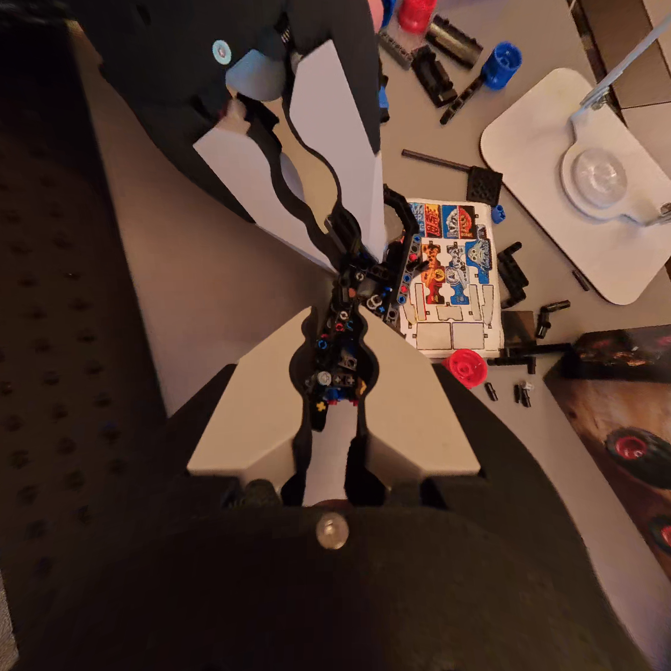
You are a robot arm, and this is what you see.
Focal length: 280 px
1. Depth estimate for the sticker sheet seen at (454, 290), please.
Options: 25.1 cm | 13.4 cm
25.1 cm
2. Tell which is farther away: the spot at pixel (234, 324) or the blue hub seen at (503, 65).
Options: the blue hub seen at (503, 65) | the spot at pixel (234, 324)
the blue hub seen at (503, 65)
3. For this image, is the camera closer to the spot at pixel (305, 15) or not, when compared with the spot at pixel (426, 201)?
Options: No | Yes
Yes
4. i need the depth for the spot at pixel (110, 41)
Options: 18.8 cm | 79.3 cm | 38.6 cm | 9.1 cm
9.1 cm
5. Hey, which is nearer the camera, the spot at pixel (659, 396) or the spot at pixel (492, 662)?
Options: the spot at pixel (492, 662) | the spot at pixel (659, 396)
the spot at pixel (492, 662)
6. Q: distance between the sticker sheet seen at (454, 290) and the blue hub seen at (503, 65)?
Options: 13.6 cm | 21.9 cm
21.9 cm
